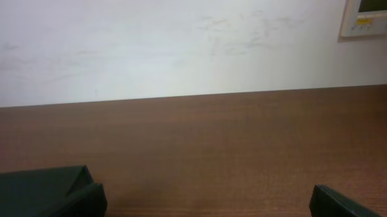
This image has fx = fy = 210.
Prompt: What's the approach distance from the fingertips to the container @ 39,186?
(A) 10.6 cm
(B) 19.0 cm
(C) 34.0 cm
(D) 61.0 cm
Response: (A) 10.6 cm

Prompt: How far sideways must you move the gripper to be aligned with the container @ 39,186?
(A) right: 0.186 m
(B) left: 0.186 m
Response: (B) left: 0.186 m

